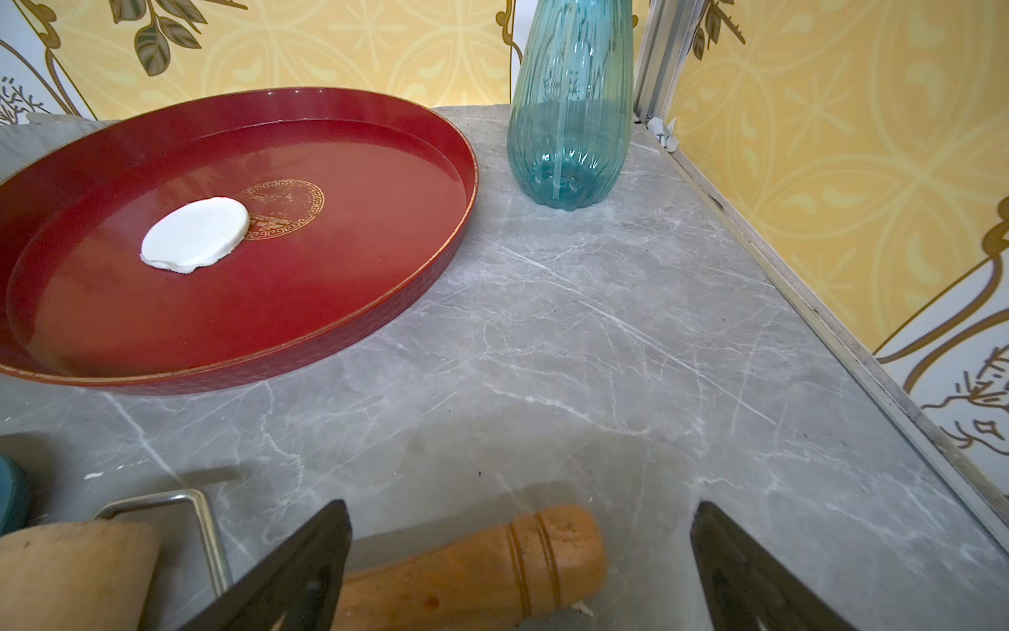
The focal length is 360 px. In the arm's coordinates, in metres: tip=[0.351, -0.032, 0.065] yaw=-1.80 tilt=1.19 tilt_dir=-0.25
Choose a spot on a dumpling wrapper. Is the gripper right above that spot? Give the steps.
Dumpling wrapper: at (195, 233)
Spot straight below the gripper: (511, 547)
Gap right in the image ≈ -0.213 m
Gap up in the image ≈ 0.167 m
Image right, in the arm's axes = (cos(yaw), sin(yaw)) = (cos(-1.80), sin(-1.80)) = (-0.227, -0.974)
Image up, in the arm's axes = (-sin(yaw), cos(yaw)) = (0.974, -0.227)
Move = gap right * image right + gap up * image up = -0.213 * (-0.227, -0.974) + 0.167 * (0.974, -0.227) = (0.211, 0.170) m
New position = tip + move = (0.351, -0.032) + (0.211, 0.170) = (0.562, 0.138) m
Length of the move = sqrt(0.211^2 + 0.170^2) = 0.271 m
Lined up (within 0.02 m)? 0.271 >= 0.02, so no
